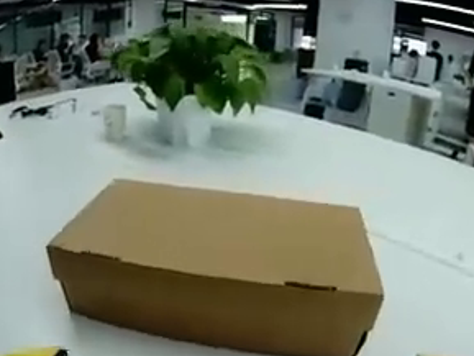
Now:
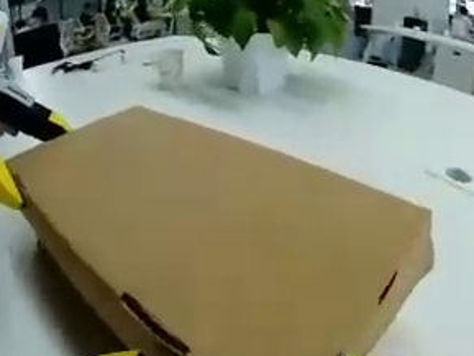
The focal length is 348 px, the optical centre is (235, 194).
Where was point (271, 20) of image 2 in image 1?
[198, 85]
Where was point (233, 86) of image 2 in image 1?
[167, 139]
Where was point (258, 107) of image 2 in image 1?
[187, 158]
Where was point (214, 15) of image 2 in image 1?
[152, 78]
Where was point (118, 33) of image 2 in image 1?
[69, 71]
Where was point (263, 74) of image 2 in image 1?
[191, 130]
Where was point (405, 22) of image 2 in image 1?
[346, 63]
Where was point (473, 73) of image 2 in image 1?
[407, 111]
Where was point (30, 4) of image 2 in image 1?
out of view
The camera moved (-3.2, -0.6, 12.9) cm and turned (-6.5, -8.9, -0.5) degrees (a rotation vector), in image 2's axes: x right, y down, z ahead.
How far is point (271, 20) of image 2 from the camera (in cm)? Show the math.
Match in image 1: (198, 85)
Lens distortion: too large to triangulate
Estimated depth ≈ 55.8 cm
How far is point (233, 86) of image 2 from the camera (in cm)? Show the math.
Match in image 1: (167, 139)
Lens distortion: too large to triangulate
Estimated depth ≈ 71.9 cm
